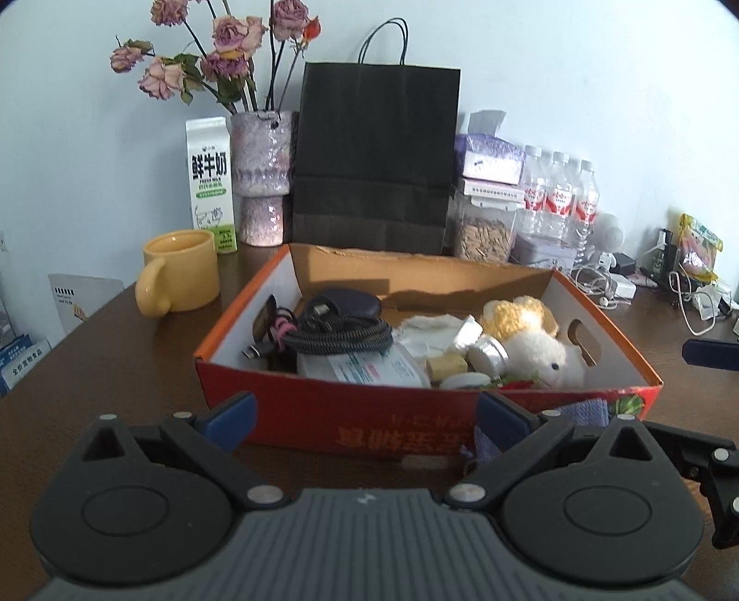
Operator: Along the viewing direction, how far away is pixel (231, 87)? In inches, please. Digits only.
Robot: 18.0
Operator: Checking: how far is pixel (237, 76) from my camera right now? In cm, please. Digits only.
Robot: 41.5
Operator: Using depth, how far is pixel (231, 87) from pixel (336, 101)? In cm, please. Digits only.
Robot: 18.1
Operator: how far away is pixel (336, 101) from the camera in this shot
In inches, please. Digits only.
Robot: 19.0
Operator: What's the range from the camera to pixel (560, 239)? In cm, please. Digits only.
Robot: 57.3
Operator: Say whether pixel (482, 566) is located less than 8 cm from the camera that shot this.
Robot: Yes.
